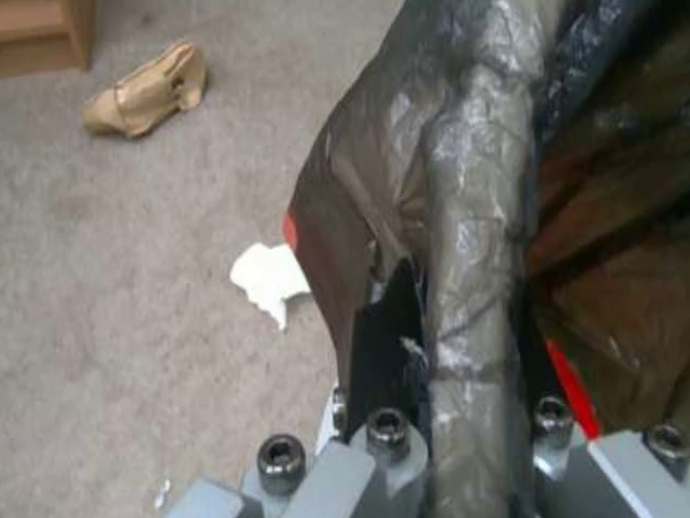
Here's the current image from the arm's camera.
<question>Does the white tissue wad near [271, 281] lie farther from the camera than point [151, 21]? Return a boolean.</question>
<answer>false</answer>
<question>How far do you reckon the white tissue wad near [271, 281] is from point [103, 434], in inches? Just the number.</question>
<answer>9.0</answer>
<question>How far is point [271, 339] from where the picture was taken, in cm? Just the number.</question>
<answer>64.1</answer>
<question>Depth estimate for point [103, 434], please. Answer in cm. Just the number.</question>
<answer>57.4</answer>
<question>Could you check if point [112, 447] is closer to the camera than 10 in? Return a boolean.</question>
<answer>false</answer>
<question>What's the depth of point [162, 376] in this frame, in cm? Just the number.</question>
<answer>61.2</answer>
